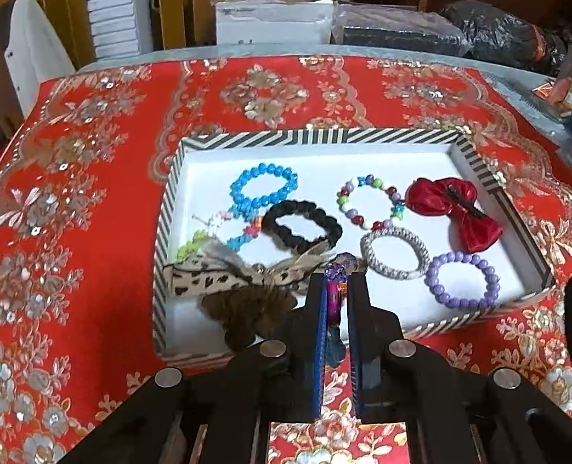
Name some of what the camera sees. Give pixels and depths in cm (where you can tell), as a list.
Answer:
- silver-grey bracelet (396, 252)
- blue bead bracelet (264, 185)
- red bow (453, 211): 31.4 cm
- black scrunchie (301, 226): 31.1 cm
- leopard-print bow (229, 274): 22.9 cm
- purple bead bracelet (463, 280)

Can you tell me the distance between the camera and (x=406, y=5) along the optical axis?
859 mm

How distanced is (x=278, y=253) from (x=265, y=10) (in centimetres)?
55.9

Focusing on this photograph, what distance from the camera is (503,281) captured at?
0.272 metres

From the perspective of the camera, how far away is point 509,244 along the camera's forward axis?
29.1 centimetres

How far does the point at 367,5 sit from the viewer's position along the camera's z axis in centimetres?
72.2

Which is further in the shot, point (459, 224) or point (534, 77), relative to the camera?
point (534, 77)

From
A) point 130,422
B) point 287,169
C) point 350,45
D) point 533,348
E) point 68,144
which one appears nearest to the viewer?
point 130,422

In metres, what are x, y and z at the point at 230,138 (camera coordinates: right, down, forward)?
(-0.061, -0.096, 0.343)

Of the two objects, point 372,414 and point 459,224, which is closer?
point 372,414

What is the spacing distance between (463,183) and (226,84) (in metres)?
0.371

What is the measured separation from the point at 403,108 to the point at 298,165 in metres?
0.212

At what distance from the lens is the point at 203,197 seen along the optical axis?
0.331 meters

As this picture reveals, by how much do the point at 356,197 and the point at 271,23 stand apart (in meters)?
0.499

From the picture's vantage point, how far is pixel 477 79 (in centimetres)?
53.9

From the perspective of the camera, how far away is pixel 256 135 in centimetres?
34.3

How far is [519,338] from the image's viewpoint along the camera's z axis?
23.6 centimetres

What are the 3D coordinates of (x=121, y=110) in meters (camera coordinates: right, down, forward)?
(-0.252, -0.170, 0.439)
